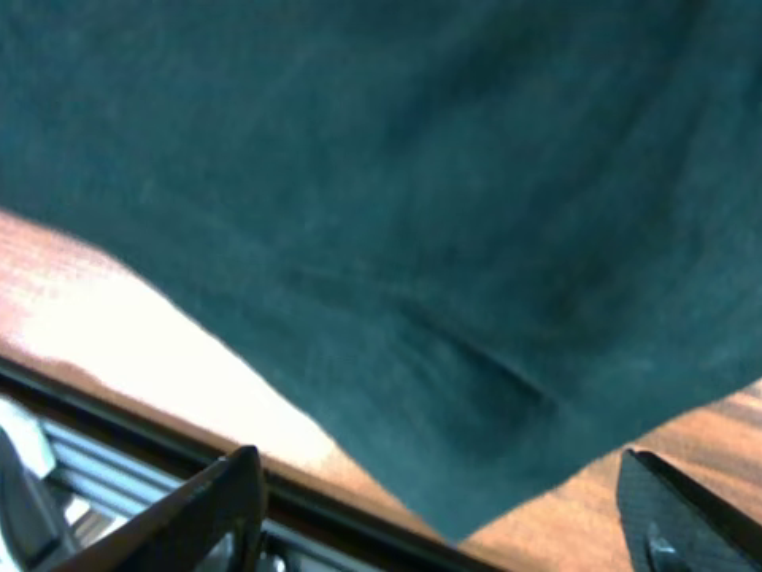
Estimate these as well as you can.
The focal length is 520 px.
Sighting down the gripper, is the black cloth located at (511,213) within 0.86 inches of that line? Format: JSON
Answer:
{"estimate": false}
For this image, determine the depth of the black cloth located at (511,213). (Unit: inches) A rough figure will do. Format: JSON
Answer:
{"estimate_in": 5}
